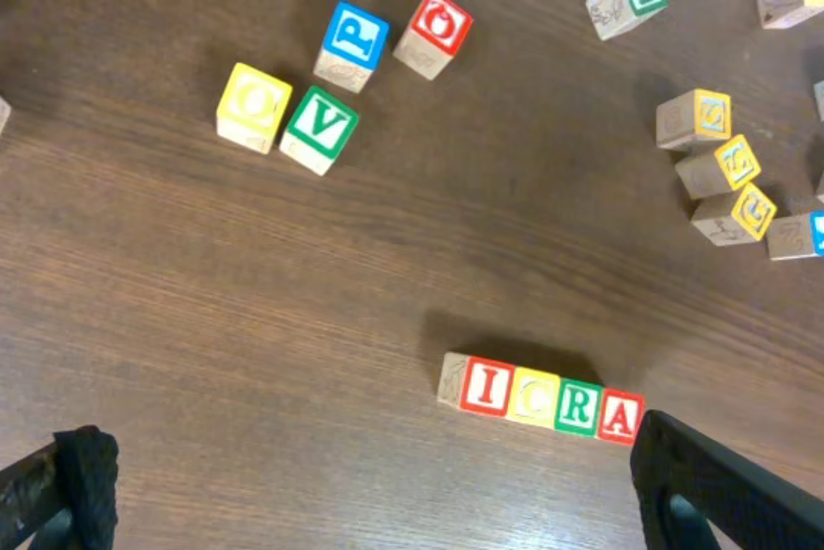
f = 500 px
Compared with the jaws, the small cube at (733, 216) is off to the right.
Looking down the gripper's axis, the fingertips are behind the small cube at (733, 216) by 24 centimeters.
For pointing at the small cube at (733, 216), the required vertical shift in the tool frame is down.
